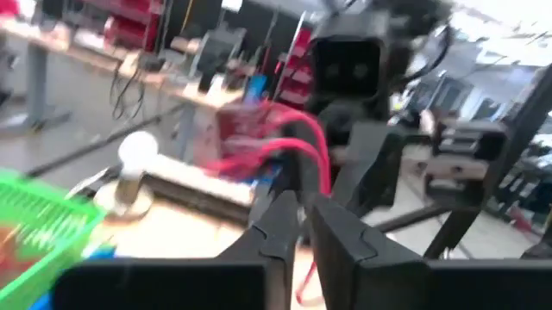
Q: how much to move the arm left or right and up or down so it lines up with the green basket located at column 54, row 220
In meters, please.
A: left 0.206 metres; down 0.079 metres
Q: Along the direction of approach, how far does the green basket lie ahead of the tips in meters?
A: 0.111 metres
